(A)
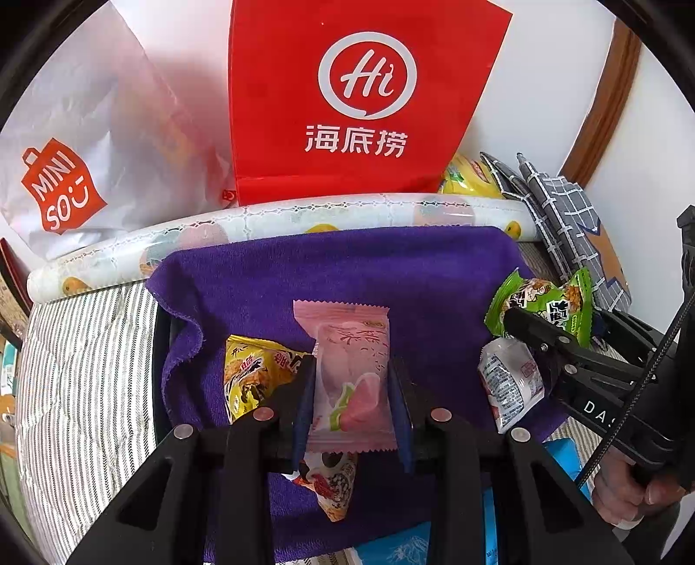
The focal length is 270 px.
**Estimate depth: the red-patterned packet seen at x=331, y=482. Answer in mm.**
Approx. 98 mm

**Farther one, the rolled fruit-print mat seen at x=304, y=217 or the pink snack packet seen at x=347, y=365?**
The rolled fruit-print mat

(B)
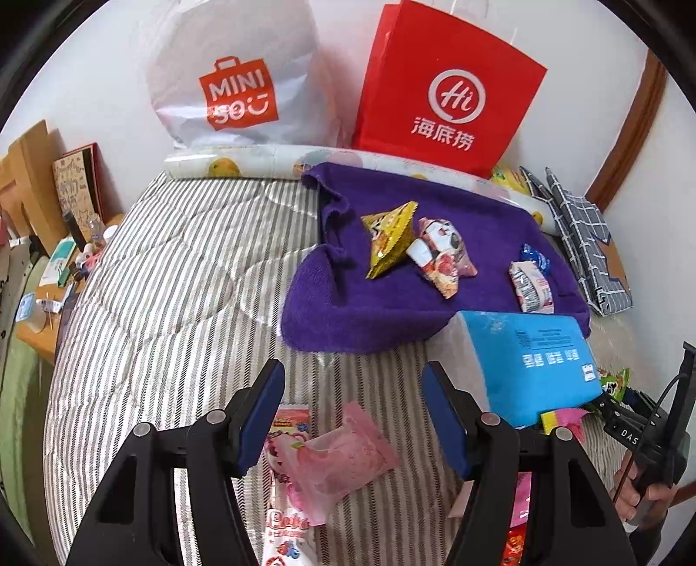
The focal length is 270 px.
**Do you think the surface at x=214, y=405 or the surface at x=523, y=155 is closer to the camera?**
The surface at x=214, y=405

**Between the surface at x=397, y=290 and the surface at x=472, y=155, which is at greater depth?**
The surface at x=472, y=155

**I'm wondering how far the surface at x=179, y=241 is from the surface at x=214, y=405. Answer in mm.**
Approx. 166 mm

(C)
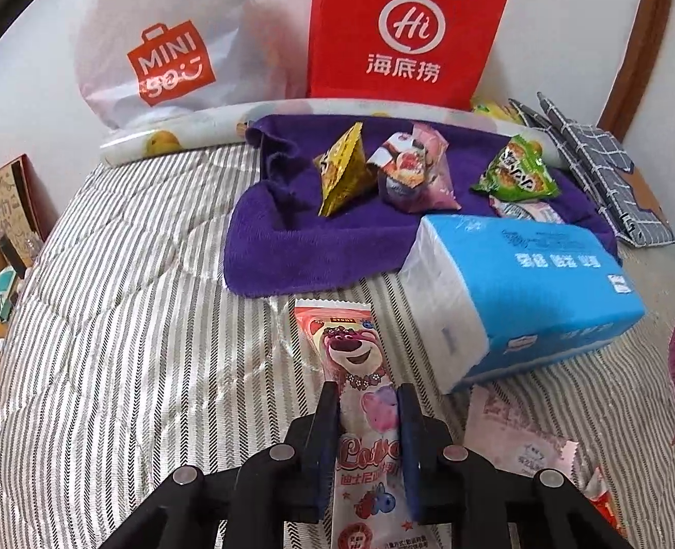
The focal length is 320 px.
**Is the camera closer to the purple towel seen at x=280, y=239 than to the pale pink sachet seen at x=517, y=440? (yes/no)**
No

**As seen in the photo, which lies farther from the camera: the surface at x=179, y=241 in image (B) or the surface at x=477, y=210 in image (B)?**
The surface at x=477, y=210 in image (B)

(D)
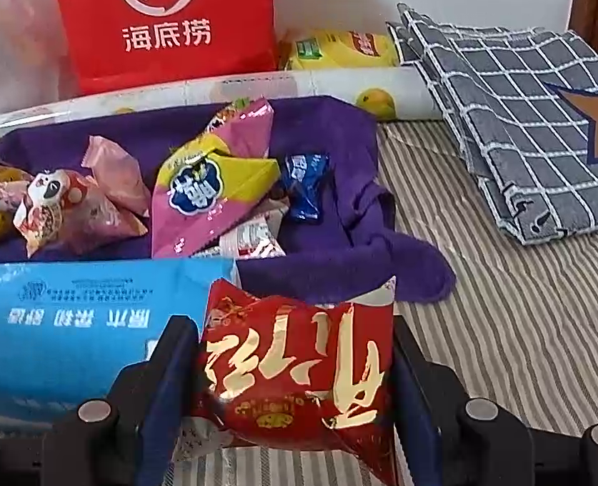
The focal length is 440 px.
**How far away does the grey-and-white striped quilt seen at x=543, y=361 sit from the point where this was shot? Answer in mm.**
Approx. 233 mm

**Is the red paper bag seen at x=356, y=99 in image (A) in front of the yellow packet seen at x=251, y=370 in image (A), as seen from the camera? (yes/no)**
No

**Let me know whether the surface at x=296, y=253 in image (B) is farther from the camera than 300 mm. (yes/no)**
No

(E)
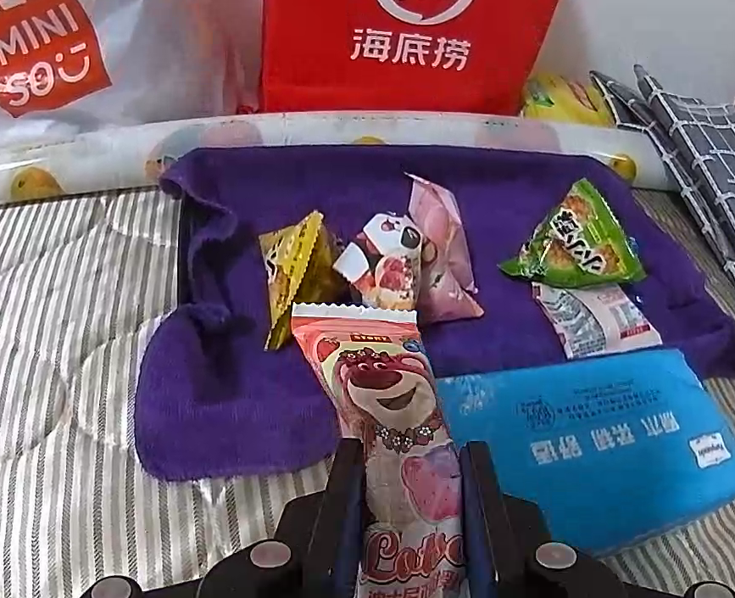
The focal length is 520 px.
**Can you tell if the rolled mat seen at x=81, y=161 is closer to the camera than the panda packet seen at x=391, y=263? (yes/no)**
No

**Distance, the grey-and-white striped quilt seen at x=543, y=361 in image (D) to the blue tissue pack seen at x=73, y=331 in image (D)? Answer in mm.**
Approx. 260 mm

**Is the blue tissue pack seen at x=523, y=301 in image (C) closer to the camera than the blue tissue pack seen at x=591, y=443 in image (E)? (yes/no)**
Yes

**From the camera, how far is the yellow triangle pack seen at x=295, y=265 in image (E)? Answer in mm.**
Approx. 248 mm

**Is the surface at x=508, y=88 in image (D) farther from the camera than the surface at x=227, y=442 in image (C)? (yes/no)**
Yes

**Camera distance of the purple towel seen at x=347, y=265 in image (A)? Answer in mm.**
Approx. 225 mm

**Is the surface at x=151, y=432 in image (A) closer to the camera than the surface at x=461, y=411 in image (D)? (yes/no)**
No

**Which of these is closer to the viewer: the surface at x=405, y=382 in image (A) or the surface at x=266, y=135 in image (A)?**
The surface at x=405, y=382 in image (A)

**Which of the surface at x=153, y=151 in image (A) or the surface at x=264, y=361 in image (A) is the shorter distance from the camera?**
The surface at x=264, y=361 in image (A)

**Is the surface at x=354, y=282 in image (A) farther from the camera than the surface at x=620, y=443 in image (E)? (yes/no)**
Yes

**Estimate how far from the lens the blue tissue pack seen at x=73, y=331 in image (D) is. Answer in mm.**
Approx. 182 mm

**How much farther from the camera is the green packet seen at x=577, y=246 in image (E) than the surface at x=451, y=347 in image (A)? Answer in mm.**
98 mm

